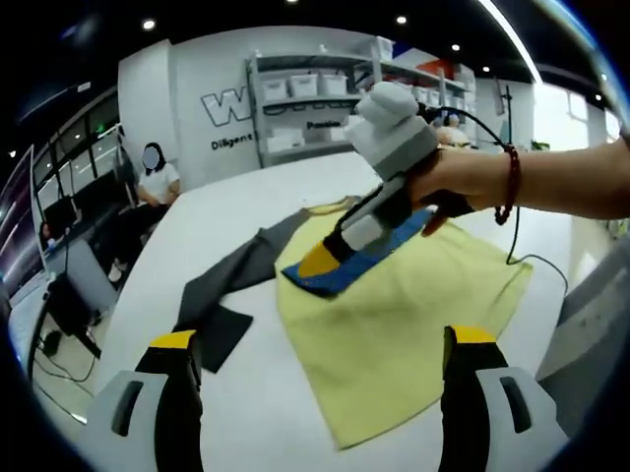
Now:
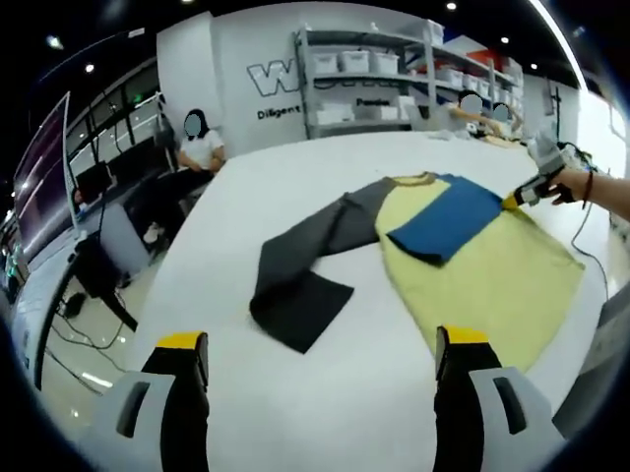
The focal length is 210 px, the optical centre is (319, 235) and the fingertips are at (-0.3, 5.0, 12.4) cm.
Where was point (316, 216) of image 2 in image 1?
[231, 256]
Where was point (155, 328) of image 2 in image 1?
[114, 357]
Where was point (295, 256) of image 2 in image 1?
[207, 293]
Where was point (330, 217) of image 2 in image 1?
[237, 258]
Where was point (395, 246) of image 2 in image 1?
[289, 281]
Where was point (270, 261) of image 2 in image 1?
[187, 299]
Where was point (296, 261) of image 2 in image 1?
[206, 298]
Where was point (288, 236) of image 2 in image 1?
[205, 277]
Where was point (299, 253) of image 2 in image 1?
[210, 291]
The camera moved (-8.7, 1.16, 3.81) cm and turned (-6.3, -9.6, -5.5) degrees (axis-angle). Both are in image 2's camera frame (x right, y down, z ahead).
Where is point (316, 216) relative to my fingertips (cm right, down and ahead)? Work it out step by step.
In image 1: (231, 256)
Lens distortion: too large to triangulate
Estimated depth ≈ 33.6 cm
Right of the camera ≈ -0.4 cm
Down from the camera ≈ -2.9 cm
Offset = (right, down, depth) - fingertips = (-0.4, -2.9, 33.6) - (-0.3, 5.0, 12.4) = (-0.1, -7.9, 21.2) cm
If I closed now, would that point be between the fingertips? no
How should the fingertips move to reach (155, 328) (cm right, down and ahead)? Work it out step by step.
In image 1: (114, 357)
Lens distortion: too large to triangulate
Estimated depth ≈ 18.7 cm
Right of the camera ≈ -21.1 cm
Down from the camera ≈ 12.1 cm
Offset = (right, down, depth) - fingertips = (-21.1, 12.1, 18.7) - (-0.3, 5.0, 12.4) = (-20.8, 7.1, 6.3) cm
If I closed now, would that point be between the fingertips? no
